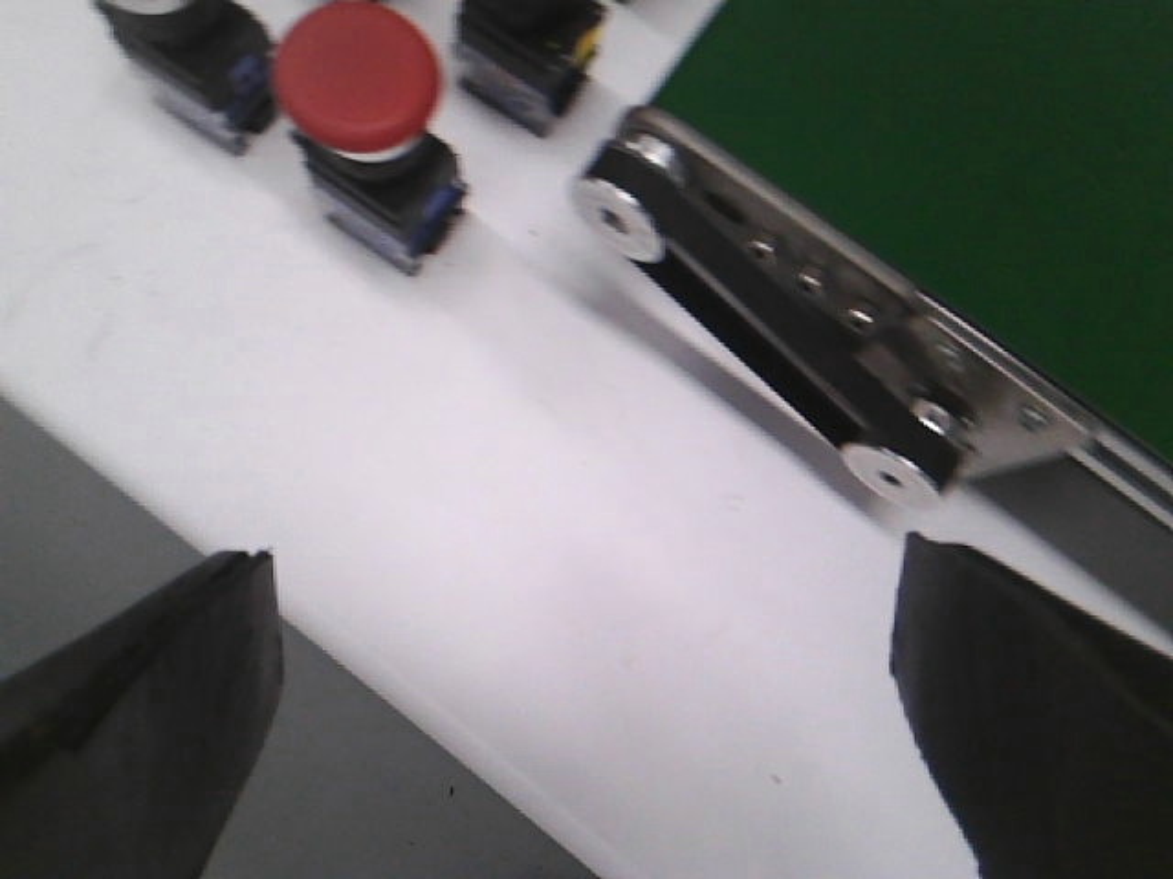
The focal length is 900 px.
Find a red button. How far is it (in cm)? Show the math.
Location: (356, 68)
Edges: (283, 42), (431, 111)
Apparent span = √((431 - 283)² + (111 - 42)²) = 163 px
Real span ≈ 3.7 cm
Depth = focal length × real span / apparent span = 900 × 3.7 / 163 = 20.4 cm
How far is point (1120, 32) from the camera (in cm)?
23.7
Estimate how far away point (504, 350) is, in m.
0.271
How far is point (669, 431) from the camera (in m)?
0.271
